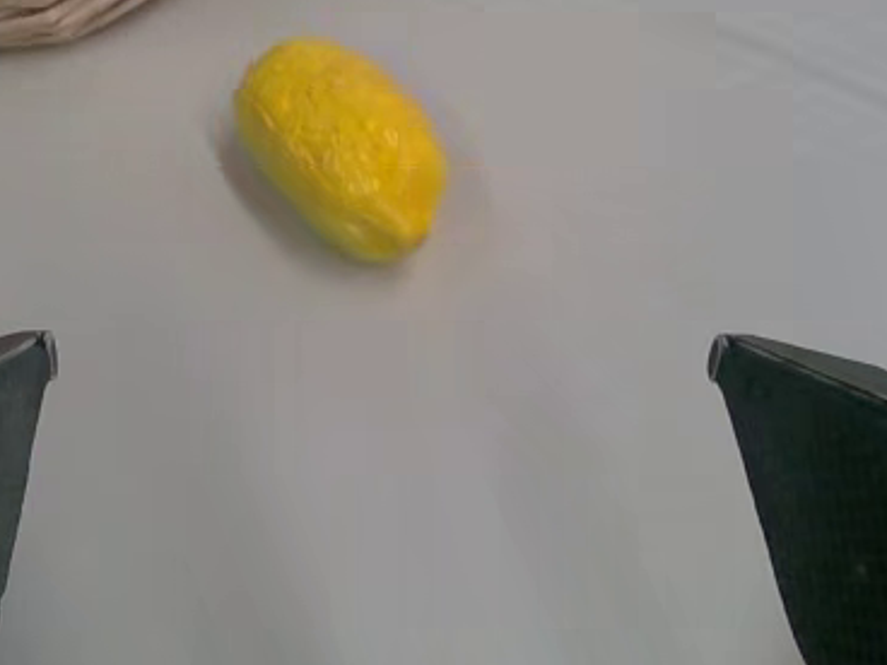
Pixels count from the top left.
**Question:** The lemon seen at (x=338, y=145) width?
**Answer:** 4.6 cm.

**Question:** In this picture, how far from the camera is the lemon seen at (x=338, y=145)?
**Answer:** 25.0 cm.

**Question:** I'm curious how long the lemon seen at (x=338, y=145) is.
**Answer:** 7.1 cm.

